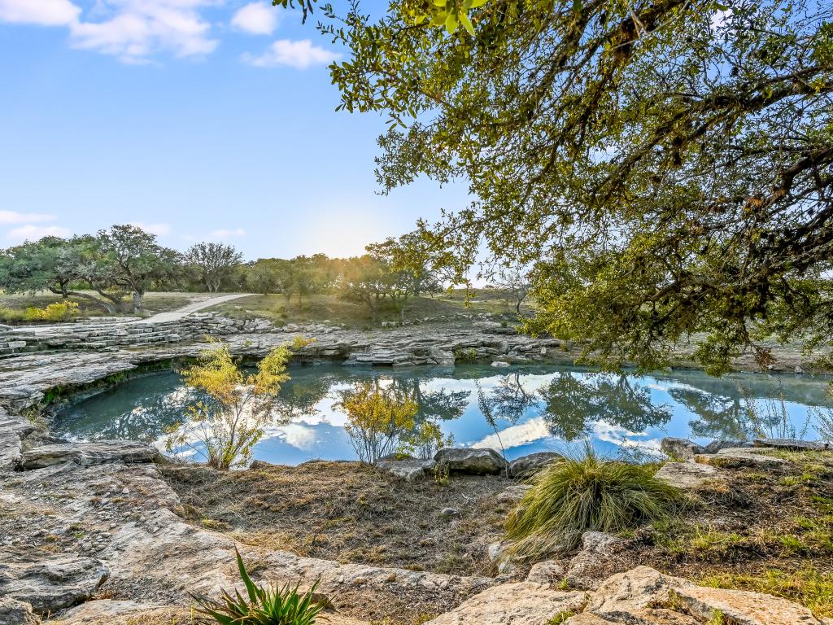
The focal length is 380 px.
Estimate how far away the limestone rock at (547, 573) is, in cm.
275.8
